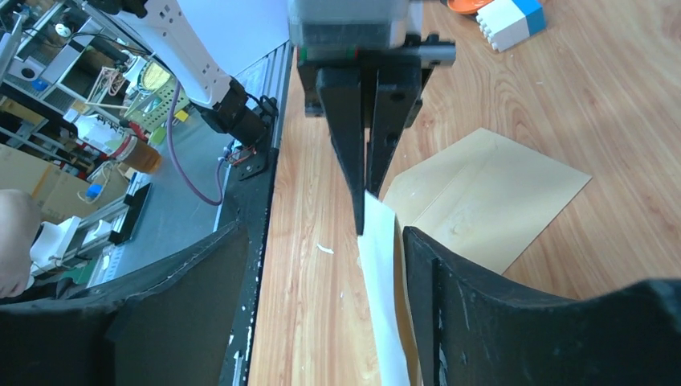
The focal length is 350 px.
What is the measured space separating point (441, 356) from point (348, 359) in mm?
300

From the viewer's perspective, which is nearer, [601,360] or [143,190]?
[601,360]

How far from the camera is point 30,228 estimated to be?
88.1 cm

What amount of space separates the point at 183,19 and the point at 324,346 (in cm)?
44.7

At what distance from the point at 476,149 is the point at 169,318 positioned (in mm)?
382

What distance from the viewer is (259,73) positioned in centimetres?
85.5

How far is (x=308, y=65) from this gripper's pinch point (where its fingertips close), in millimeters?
82

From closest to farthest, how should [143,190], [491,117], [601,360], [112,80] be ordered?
[601,360] < [491,117] < [143,190] < [112,80]

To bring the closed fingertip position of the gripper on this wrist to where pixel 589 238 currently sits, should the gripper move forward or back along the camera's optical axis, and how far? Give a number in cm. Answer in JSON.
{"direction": "forward", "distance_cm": 14.3}

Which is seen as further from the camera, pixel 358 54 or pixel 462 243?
pixel 462 243

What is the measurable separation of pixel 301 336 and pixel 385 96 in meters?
0.333

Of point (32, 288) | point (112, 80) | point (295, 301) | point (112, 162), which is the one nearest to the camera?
point (295, 301)

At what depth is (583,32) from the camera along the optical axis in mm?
393

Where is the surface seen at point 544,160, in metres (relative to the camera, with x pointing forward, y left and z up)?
(0.345, -0.210, 0.031)

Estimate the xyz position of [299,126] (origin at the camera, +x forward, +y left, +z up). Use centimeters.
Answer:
(63.5, 6.8, 11.9)

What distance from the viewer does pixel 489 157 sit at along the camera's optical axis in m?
0.383

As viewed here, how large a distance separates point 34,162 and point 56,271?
3399 millimetres

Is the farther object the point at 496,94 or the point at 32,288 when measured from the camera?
the point at 32,288

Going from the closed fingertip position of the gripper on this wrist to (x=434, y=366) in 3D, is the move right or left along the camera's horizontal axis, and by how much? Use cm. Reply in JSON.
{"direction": "right", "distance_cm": 3.5}

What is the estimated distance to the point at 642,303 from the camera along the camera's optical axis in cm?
3.6

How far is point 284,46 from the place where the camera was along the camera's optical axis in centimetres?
86.0

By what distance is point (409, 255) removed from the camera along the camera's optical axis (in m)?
0.133

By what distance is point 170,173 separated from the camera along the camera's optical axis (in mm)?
866

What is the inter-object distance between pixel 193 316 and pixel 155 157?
3.197ft

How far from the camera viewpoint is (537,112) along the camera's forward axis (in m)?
0.376

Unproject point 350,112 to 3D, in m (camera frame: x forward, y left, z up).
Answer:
(0.180, -0.007, 0.041)

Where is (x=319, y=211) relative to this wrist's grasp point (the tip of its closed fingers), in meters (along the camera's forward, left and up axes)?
(0.348, 0.020, -0.012)
